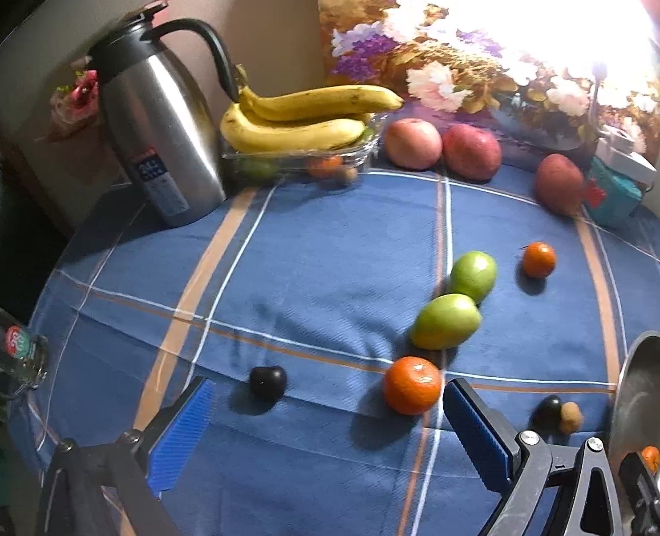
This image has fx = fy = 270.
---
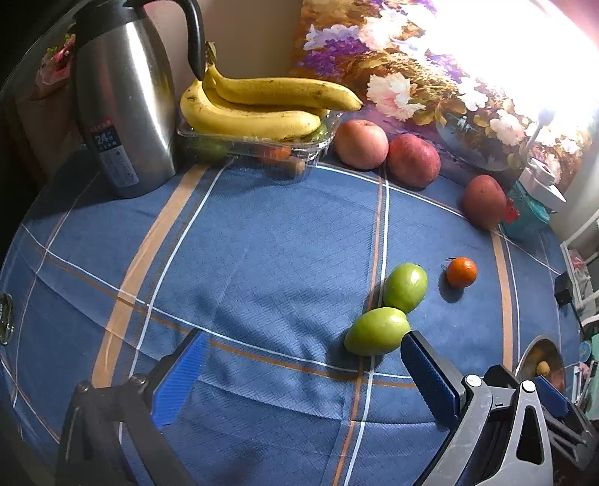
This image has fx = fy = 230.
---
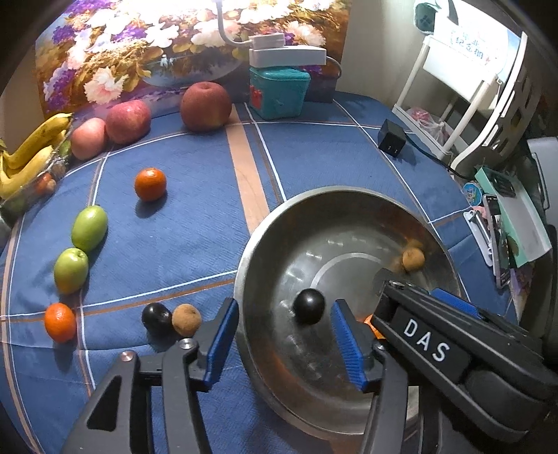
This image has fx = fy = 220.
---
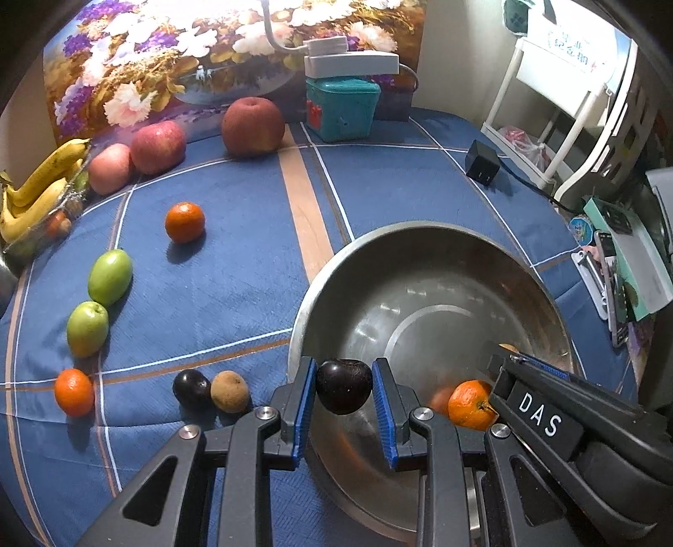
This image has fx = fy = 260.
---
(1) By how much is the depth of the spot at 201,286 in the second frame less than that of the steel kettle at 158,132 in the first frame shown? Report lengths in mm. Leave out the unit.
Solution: 32
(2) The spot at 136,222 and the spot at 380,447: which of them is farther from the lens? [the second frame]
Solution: spot at 136,222
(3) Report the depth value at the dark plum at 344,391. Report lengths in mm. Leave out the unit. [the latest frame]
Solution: 106
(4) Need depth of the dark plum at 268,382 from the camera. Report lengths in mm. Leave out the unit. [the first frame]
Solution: 168
